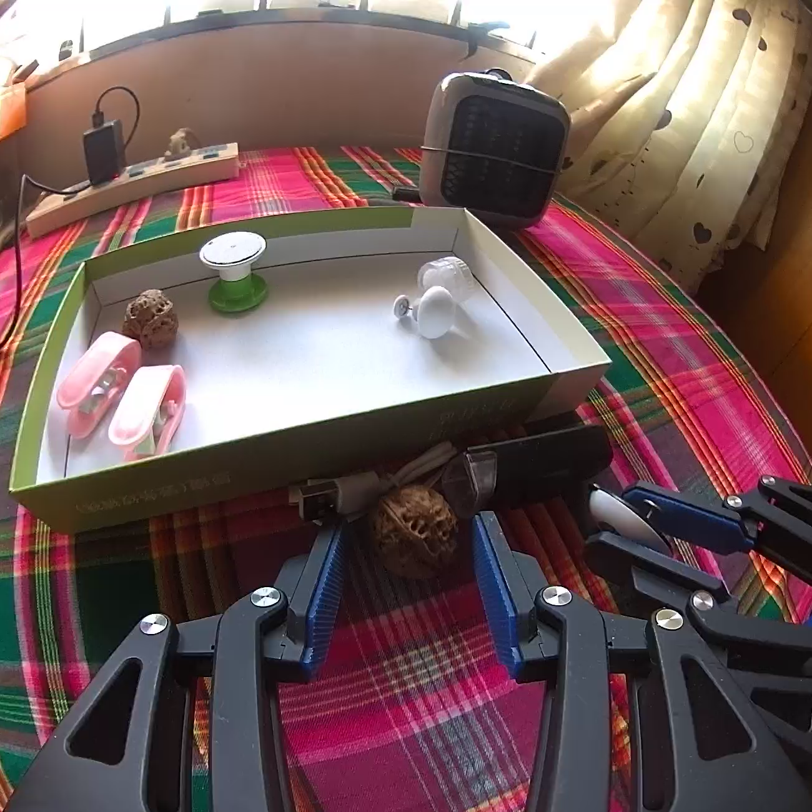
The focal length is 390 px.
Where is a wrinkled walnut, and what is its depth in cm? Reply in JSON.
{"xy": [415, 531], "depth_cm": 10.7}
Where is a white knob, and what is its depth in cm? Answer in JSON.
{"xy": [433, 308], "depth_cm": 17.6}
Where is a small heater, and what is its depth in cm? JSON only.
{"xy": [496, 156], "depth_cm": 24.1}
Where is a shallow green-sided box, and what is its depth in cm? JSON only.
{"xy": [283, 452], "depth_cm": 11.2}
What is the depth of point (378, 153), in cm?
40.7
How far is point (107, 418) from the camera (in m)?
0.130
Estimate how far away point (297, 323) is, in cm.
18.1
